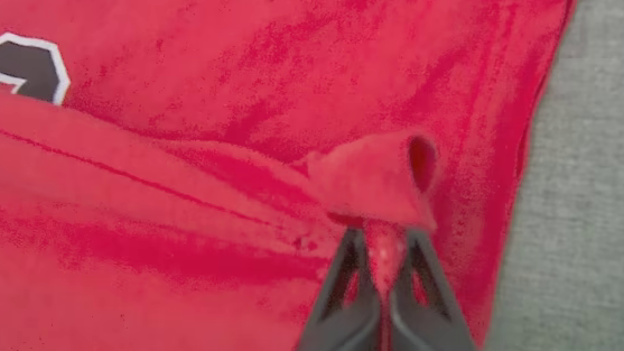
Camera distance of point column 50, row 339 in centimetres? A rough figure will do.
16 centimetres, roughly.
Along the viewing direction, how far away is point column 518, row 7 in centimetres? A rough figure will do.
Point column 518, row 7 sits about 14 centimetres away.
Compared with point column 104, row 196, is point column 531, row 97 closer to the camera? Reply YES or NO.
YES
